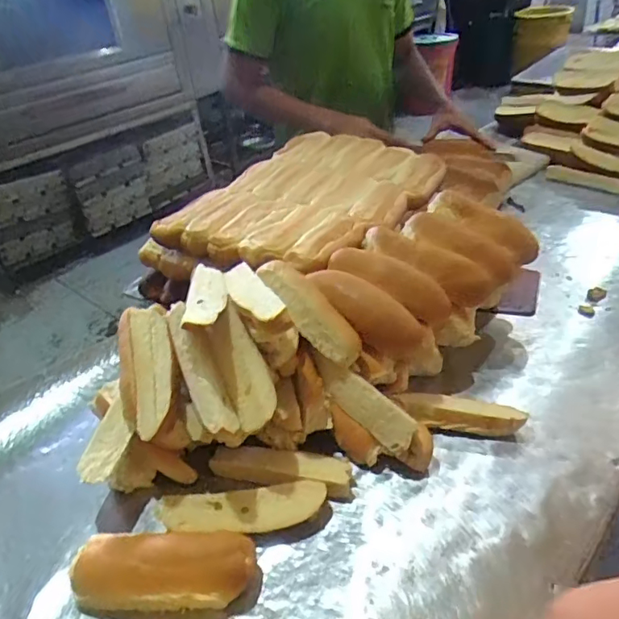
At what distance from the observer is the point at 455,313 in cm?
61.6

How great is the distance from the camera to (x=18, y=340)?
2.329m

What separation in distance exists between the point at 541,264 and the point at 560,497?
0.428 metres

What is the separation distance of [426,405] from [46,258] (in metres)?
2.411

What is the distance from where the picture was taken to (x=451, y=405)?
22.21 inches

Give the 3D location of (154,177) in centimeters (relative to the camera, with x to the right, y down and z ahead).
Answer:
(-78.7, -66.9, 261.7)

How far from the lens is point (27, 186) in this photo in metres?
2.250

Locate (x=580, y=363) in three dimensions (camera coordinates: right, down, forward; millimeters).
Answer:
(332, 67, 632)

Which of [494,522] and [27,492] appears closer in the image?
[494,522]

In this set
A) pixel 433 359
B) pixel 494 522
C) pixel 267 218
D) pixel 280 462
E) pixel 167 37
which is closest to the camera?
pixel 494 522

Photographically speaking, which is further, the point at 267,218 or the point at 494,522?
the point at 267,218

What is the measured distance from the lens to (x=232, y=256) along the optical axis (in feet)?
2.226

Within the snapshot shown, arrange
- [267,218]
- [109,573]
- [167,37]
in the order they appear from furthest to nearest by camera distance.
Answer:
[167,37], [267,218], [109,573]

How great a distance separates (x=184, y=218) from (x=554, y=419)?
53.8cm

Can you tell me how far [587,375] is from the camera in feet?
2.025

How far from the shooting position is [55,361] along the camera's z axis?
2.087 metres

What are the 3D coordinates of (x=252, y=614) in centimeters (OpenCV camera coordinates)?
(-4.7, 25.2, 42.7)

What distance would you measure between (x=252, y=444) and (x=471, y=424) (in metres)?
0.233

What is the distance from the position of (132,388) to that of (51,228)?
7.262ft

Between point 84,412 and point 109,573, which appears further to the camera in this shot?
point 84,412

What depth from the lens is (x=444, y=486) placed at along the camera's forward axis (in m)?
0.504

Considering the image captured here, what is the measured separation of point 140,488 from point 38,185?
7.014ft

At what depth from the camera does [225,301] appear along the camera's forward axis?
1.759 ft
